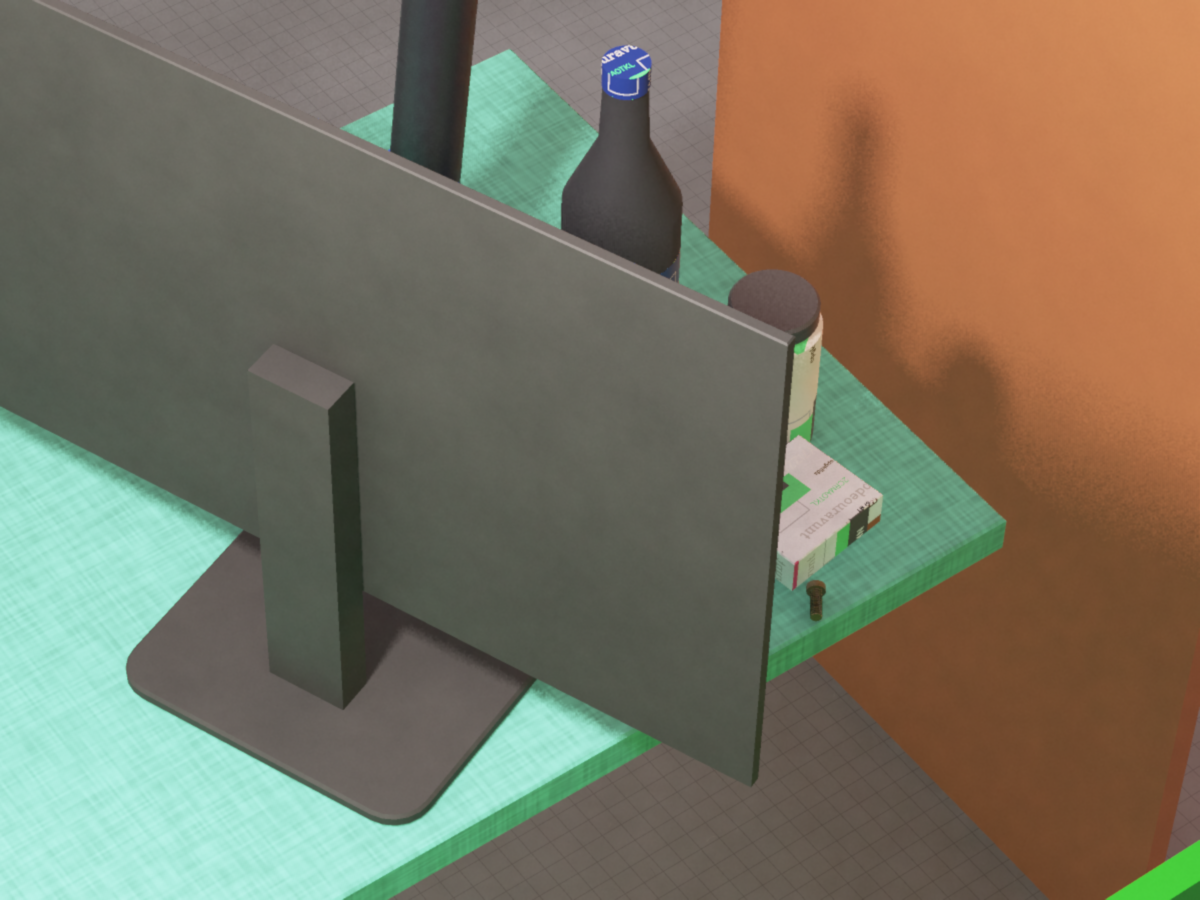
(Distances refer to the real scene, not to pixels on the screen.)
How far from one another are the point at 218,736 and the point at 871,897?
912 mm

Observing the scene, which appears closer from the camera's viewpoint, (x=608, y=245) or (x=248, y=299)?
(x=248, y=299)

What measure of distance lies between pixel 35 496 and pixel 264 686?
226mm

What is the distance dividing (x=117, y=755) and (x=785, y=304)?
0.50 metres

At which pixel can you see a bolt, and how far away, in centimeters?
[816, 596], 232.9 centimeters

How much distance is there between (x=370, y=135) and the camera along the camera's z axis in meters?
2.62

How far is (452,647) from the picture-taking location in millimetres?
2295

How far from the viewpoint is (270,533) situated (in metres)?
2.18

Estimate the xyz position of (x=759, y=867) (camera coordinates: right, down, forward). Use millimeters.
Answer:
(131, 342, 3037)

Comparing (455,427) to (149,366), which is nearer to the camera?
(455,427)

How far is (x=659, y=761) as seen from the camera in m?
3.11

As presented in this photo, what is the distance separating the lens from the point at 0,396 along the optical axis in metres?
2.30

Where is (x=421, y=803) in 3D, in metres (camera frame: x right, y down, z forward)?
(-0.107, 0.211, 2.215)

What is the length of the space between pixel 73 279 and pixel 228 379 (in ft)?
0.37

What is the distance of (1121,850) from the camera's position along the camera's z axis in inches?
113.60

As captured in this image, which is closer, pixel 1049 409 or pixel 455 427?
pixel 455 427

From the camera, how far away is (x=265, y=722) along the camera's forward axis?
2253 millimetres

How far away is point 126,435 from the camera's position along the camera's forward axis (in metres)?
2.25
